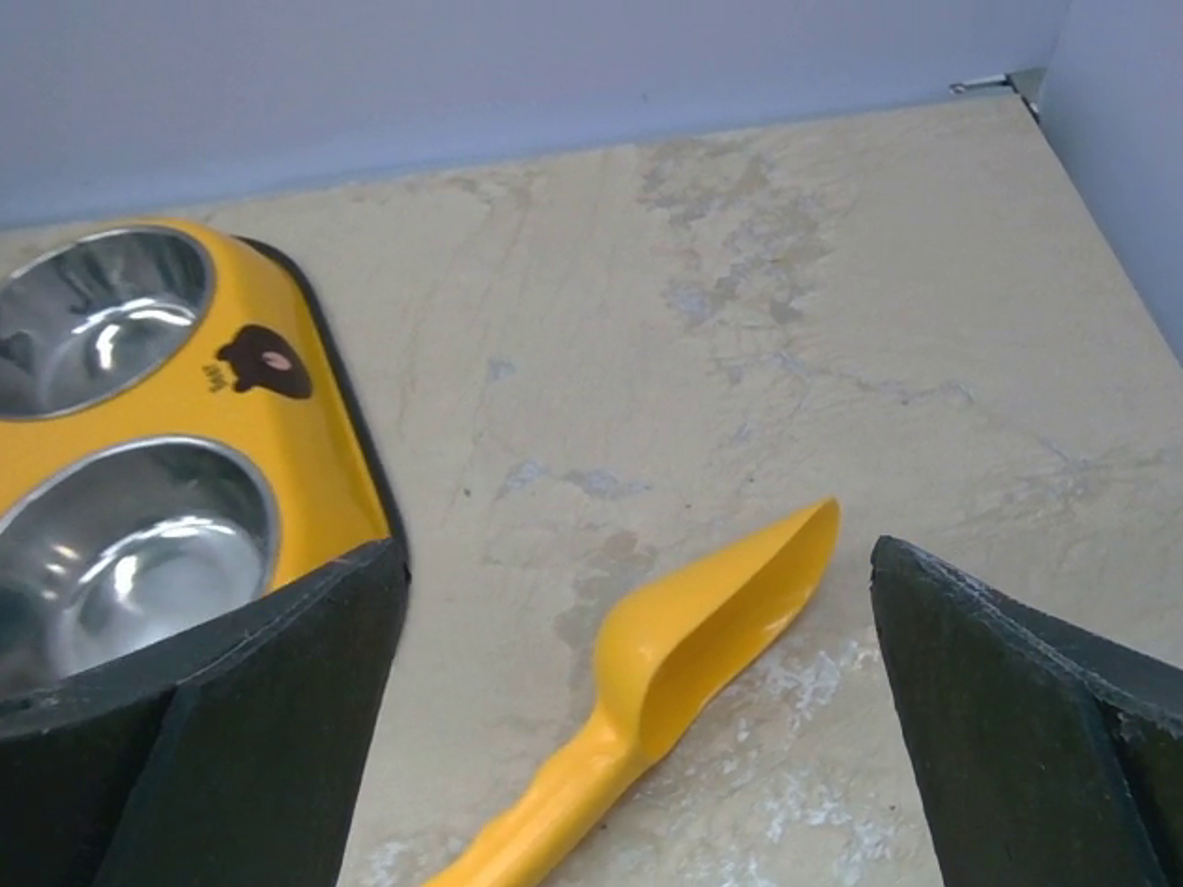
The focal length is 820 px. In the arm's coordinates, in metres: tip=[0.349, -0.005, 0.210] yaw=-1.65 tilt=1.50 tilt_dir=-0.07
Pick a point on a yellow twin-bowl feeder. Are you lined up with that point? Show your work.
Yellow twin-bowl feeder: pixel (154, 472)
Spot straight below the gripper: (701, 859)
Error right in the image ≈ -0.240 m
Error up in the image ≈ 0.158 m
Image right, in the arm's axes = (cos(yaw), sin(yaw)) = (cos(-1.65), sin(-1.65)) = (-0.079, -0.997)
Image up, in the arm's axes = (-sin(yaw), cos(yaw)) = (0.997, -0.079)
Move = error right · image right + error up · image up = -0.240 · (-0.079, -0.997) + 0.158 · (0.997, -0.079) = (0.176, 0.227) m
New position = tip + move = (0.349, -0.005) + (0.176, 0.227) = (0.525, 0.222) m
Length of the move = √(0.176² + 0.227²) = 0.287 m
Lined up (within 0.02 m)? 0.287 ≥ 0.02, so no
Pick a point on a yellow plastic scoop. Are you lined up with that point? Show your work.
Yellow plastic scoop: pixel (699, 622)
Spot straight below the gripper: (701, 859)
Error right in the image ≈ 0.007 m
Error up in the image ≈ 0.061 m
Image right, in the arm's axes = (cos(yaw), sin(yaw)) = (cos(-1.65), sin(-1.65)) = (-0.079, -0.997)
Image up, in the arm's axes = (-sin(yaw), cos(yaw)) = (0.997, -0.079)
Move = error right · image right + error up · image up = 0.007 · (-0.079, -0.997) + 0.061 · (0.997, -0.079) = (0.060, -0.012) m
New position = tip + move = (0.349, -0.005) + (0.060, -0.012) = (0.409, -0.017) m
Length of the move = √(0.060² + (-0.012)²) = 0.061 m
Lined up (within 0.02 m)? 0.061 ≥ 0.02, so no
